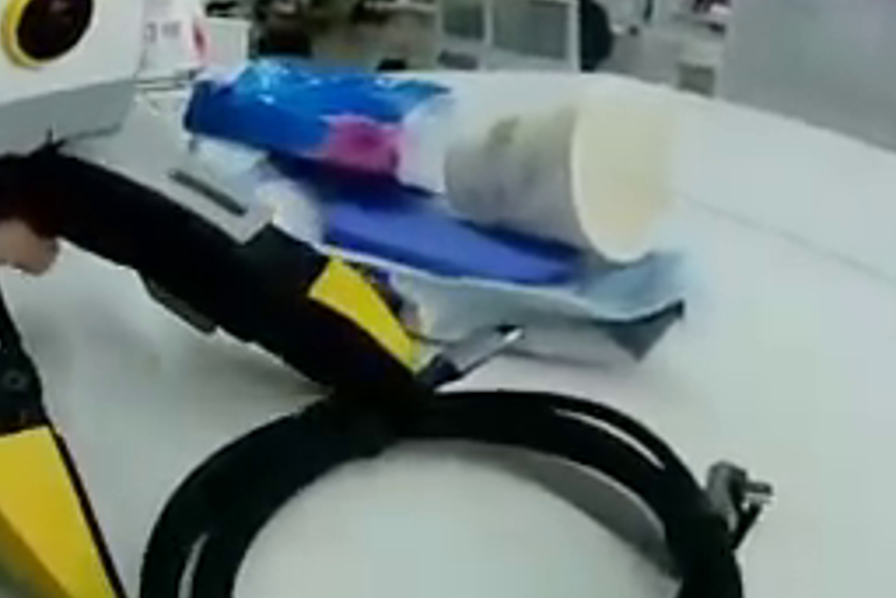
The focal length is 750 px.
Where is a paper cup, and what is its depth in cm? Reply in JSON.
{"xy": [579, 169], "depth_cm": 27.3}
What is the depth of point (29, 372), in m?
0.143
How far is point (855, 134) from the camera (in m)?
1.237
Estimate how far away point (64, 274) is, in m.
0.292
